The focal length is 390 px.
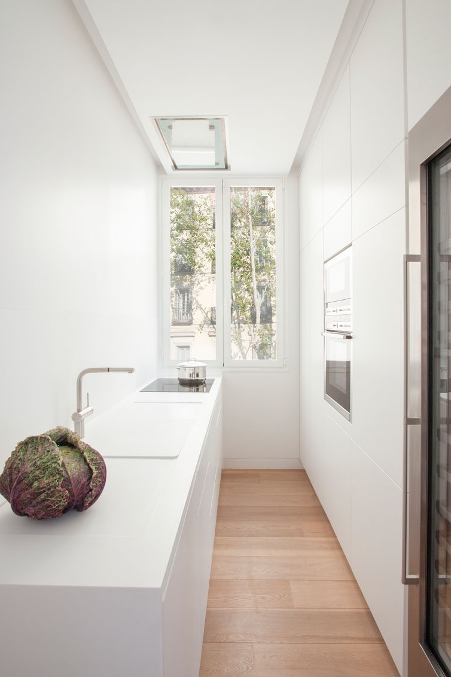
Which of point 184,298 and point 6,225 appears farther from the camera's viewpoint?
point 184,298

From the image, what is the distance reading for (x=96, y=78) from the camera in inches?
73.7

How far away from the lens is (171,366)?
11.4 ft

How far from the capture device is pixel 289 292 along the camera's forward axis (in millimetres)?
3427

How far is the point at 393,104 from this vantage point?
1323mm

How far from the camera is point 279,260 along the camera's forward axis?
11.3ft

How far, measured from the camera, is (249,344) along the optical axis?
3493mm

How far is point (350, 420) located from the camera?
1.89 meters

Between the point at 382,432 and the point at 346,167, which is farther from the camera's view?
the point at 346,167

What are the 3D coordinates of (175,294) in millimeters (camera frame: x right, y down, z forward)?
(-442, -388, 3479)

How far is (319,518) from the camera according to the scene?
2.57m

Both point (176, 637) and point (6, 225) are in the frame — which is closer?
point (176, 637)

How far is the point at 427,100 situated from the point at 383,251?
1.64 feet

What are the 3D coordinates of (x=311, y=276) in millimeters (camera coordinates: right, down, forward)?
(631, -454, 2900)

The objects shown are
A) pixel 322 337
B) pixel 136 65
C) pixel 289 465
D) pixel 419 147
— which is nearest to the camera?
pixel 419 147

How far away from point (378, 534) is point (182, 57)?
2.23m

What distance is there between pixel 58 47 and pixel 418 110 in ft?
4.37

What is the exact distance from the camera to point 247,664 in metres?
1.48

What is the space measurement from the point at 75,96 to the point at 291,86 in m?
1.11

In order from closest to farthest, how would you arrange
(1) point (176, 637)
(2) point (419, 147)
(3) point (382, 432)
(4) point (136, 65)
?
1. (1) point (176, 637)
2. (2) point (419, 147)
3. (3) point (382, 432)
4. (4) point (136, 65)

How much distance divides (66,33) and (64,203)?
0.69 m

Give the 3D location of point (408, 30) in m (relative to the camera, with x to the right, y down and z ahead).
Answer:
(0.56, -0.95, 1.21)

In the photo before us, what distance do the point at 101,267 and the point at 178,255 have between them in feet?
5.08
